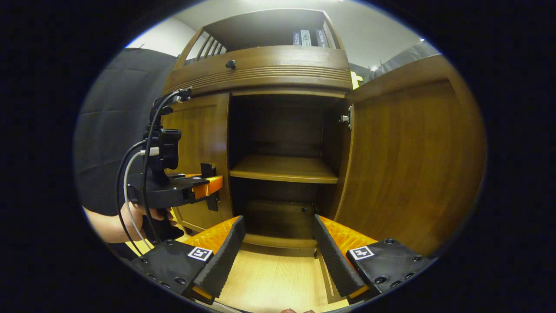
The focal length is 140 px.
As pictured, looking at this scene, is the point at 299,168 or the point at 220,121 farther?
the point at 299,168

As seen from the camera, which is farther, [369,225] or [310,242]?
[310,242]

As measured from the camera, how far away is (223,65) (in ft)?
0.86

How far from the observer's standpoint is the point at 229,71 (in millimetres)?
264

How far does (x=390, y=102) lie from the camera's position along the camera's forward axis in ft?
0.41

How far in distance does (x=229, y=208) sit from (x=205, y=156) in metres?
0.17

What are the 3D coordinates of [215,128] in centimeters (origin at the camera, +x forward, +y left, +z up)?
(30.0, 15.1, 8.6)

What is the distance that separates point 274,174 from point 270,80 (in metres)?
0.25

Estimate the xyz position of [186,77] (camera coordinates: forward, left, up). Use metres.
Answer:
(0.275, 0.276, 0.279)

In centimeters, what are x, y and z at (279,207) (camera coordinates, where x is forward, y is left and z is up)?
(65.8, -0.3, -26.9)

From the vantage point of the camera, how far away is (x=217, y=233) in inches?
3.94

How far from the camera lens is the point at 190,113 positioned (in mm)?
299

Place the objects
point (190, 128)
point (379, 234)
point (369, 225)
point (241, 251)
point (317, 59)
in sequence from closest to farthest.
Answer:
1. point (379, 234)
2. point (369, 225)
3. point (317, 59)
4. point (190, 128)
5. point (241, 251)

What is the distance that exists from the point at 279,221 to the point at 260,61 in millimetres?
640

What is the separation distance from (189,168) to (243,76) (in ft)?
1.01

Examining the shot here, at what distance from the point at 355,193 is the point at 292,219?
407mm

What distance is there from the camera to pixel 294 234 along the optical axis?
45.8cm

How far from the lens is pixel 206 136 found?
0.31m

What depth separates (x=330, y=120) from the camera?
453mm

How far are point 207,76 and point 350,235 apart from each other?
1.469 ft

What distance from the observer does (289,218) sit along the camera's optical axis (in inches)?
22.45

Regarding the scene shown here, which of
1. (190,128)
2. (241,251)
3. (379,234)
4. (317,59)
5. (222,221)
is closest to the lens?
(379,234)

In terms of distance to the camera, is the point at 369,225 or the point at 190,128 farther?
the point at 190,128
